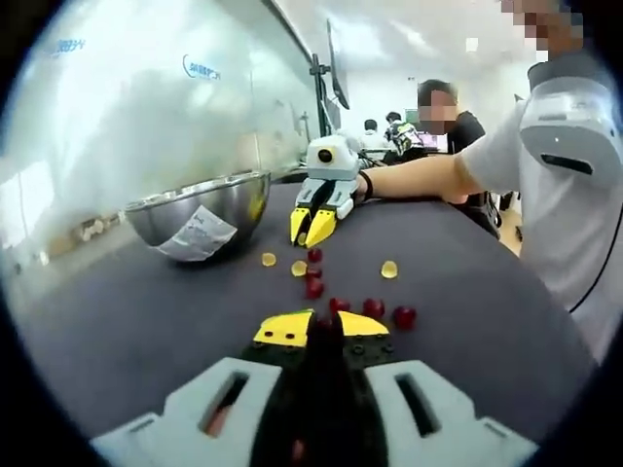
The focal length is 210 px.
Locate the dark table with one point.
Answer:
[127, 321]

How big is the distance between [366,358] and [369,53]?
13.230 feet

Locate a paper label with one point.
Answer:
[198, 233]

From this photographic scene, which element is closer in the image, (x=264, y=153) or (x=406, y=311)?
(x=406, y=311)

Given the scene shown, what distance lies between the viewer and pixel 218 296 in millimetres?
167

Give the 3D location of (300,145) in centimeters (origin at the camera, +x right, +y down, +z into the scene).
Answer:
(-18.5, -87.4, 213.1)

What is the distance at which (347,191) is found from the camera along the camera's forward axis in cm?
30.6

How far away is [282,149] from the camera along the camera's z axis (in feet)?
5.284

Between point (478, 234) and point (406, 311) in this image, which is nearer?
point (406, 311)

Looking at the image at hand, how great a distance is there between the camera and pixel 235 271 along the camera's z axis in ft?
0.685

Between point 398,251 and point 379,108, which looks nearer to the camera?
point 398,251

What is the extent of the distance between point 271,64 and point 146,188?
132.2 centimetres

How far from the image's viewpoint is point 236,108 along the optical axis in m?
0.861

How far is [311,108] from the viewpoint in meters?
2.545

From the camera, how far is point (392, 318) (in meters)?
0.127

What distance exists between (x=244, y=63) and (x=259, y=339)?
1.276 m

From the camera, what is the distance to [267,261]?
0.218 meters

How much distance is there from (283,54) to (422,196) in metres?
1.858

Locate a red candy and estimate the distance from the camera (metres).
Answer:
[339, 305], 0.134 metres

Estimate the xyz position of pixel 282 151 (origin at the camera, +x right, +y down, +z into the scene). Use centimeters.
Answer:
(-28.5, -61.3, 161.2)
